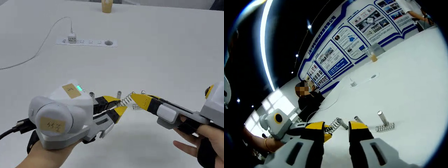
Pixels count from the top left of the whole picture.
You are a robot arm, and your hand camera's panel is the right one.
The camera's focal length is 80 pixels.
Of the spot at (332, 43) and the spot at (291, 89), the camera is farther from the spot at (291, 89).
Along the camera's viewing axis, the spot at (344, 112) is 0.37 meters out.
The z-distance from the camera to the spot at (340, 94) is 0.66 meters.
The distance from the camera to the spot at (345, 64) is 2.51 meters.
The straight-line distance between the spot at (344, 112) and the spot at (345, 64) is 2.30 meters.
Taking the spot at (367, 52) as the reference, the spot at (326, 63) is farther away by 2.11 meters.
